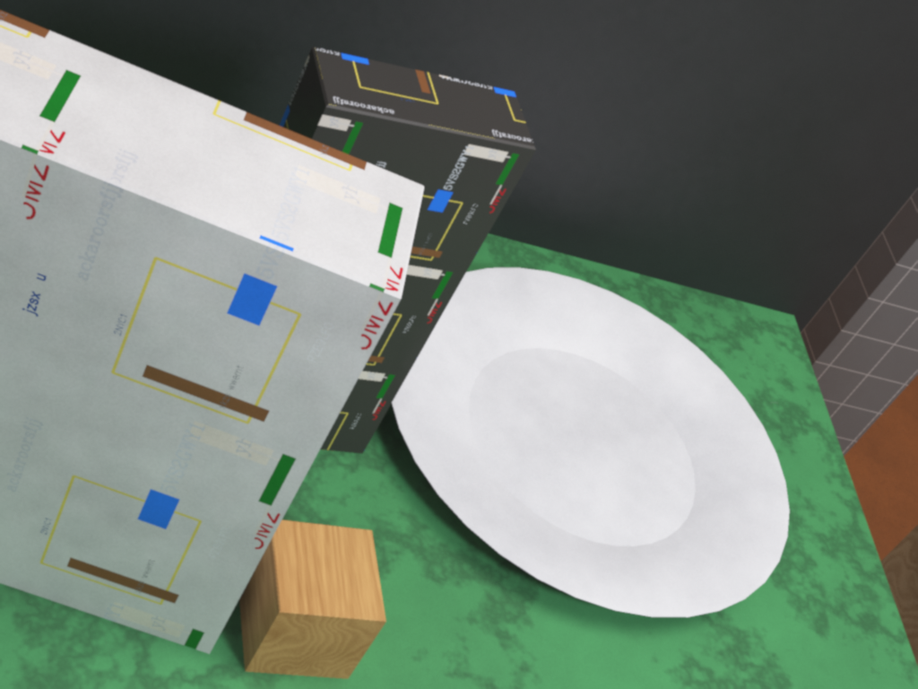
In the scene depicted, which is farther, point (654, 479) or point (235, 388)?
point (654, 479)

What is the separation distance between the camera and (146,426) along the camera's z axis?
1.553 feet

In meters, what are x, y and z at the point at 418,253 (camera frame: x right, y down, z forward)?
(-0.016, -0.035, 0.565)

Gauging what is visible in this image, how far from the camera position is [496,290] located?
74.9 cm

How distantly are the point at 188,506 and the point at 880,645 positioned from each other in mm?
370

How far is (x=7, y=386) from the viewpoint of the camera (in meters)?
0.468

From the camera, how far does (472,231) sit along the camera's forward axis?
0.563 m

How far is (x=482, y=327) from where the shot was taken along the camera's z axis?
73.1cm

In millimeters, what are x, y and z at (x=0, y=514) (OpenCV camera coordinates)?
(-158, 59, 509)

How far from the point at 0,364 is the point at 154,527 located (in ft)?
0.267

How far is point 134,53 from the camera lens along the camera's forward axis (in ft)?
2.301

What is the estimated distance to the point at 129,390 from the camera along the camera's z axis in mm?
463

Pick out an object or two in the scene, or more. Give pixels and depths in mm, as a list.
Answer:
- plate (594, 446): 713 mm

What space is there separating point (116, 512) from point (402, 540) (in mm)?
158

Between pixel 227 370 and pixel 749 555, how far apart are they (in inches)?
12.87

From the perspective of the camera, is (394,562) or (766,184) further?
(766,184)

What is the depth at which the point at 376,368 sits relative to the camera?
2.003 feet

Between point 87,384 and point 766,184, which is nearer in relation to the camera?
point 87,384
